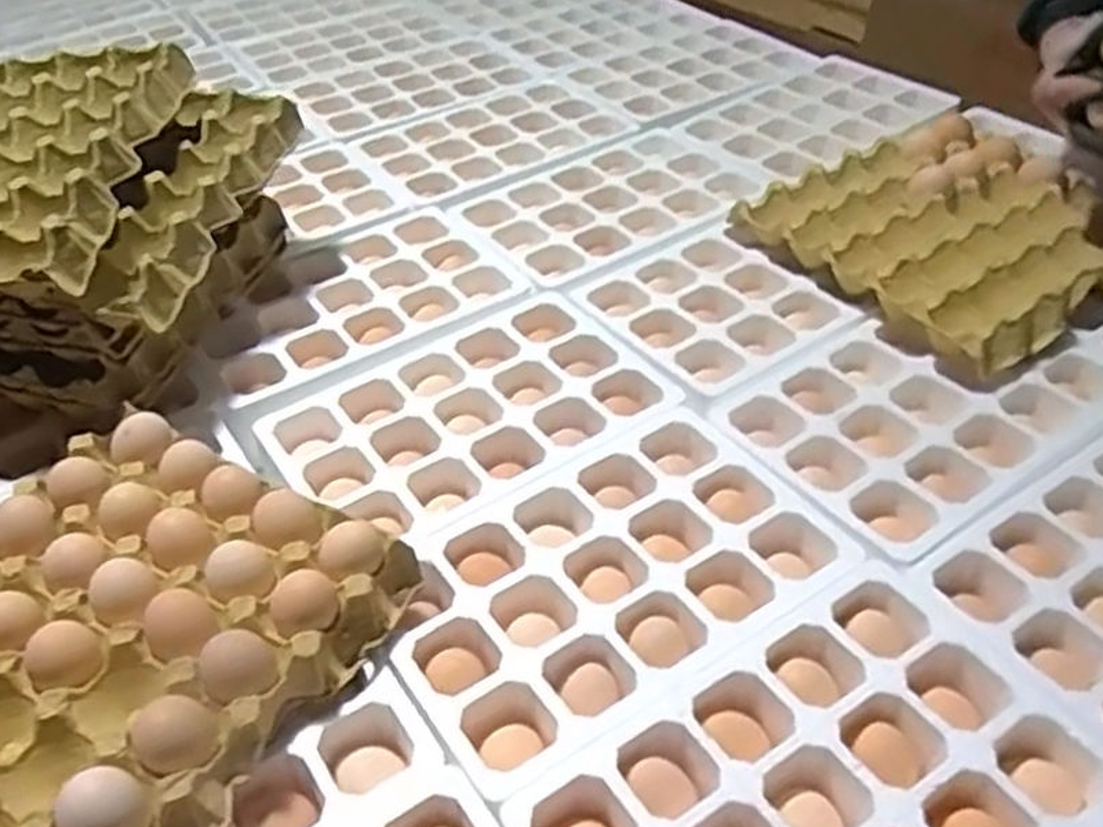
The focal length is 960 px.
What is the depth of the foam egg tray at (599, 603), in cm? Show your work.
Edge pixels: (414, 702), (761, 469)
Physical size: about 27.6 cm
Apparent size = sqrt((761 - 414)^2 + (702 - 469)^2) = 418 px
Depth = focal length * physical size / apparent size = 960 * 27.6 / 418 = 63.4 cm
